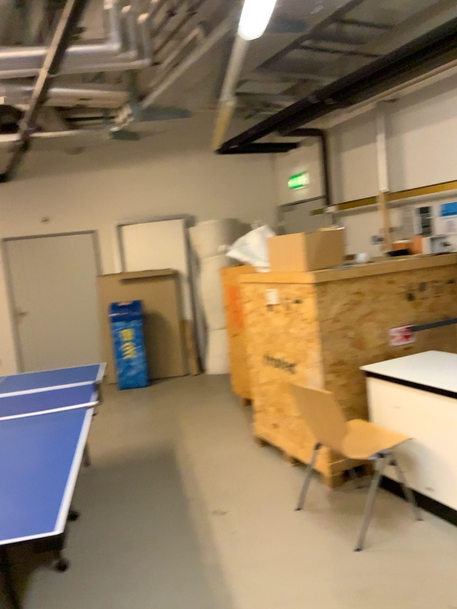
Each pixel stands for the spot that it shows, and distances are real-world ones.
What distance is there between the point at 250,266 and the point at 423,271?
3.99 ft

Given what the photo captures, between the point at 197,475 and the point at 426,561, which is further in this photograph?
the point at 197,475

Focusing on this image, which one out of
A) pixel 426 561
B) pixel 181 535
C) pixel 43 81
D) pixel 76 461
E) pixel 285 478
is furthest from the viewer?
pixel 43 81

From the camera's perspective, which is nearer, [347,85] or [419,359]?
[419,359]

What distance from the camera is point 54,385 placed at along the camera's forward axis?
11.8 feet

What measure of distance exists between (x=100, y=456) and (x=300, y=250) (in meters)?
2.33

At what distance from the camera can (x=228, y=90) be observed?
142 inches

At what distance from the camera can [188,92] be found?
3965mm

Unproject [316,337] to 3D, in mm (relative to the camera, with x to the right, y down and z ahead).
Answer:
(562, 252, 3213)

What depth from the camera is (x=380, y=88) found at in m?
4.09

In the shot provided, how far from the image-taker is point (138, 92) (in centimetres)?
453

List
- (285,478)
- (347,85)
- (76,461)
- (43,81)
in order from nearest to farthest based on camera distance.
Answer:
(76,461)
(285,478)
(43,81)
(347,85)

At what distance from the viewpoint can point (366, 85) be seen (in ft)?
13.6

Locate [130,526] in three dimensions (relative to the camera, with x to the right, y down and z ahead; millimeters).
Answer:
(-570, 1346, 3008)

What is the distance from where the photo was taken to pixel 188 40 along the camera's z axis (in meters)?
3.31

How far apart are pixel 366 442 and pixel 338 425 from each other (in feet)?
0.84

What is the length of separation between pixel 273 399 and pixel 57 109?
3201 mm

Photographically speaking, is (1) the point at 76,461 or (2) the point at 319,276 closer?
(1) the point at 76,461

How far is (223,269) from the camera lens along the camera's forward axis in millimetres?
3916

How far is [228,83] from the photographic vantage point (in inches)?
137

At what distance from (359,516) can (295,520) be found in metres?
0.36

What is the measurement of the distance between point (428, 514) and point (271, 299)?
1.57 metres

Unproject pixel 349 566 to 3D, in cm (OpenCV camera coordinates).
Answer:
(59, 128, 244)
